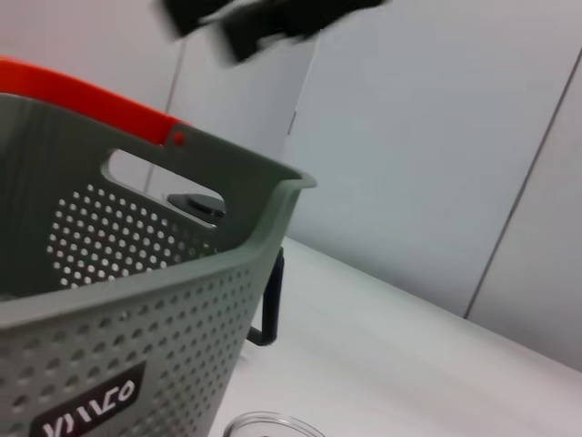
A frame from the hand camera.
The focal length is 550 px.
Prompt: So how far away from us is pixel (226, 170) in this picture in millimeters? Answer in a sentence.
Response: The image puts pixel (226, 170) at a depth of 386 millimeters.

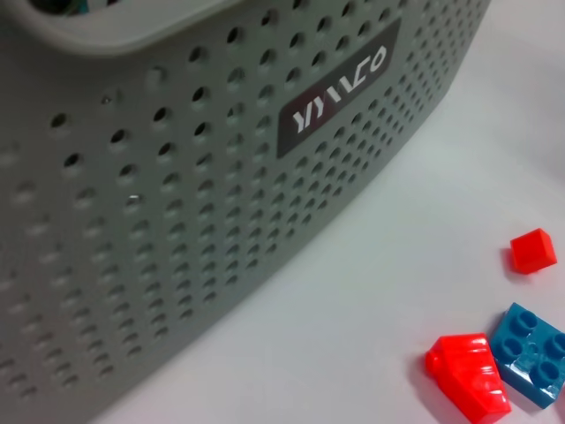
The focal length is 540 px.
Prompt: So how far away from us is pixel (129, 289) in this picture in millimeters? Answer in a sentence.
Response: The image puts pixel (129, 289) at a depth of 148 millimeters.

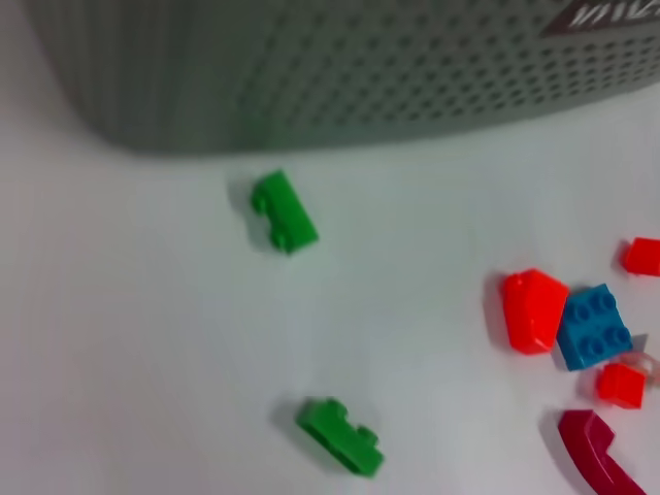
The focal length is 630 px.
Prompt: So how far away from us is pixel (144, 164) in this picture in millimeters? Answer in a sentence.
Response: The image puts pixel (144, 164) at a depth of 238 millimeters.

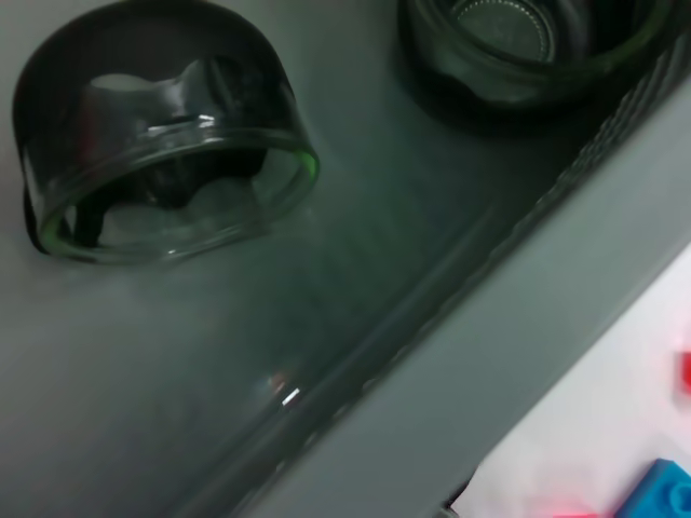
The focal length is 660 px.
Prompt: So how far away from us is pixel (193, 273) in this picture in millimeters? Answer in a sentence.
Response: The image puts pixel (193, 273) at a depth of 214 millimeters.

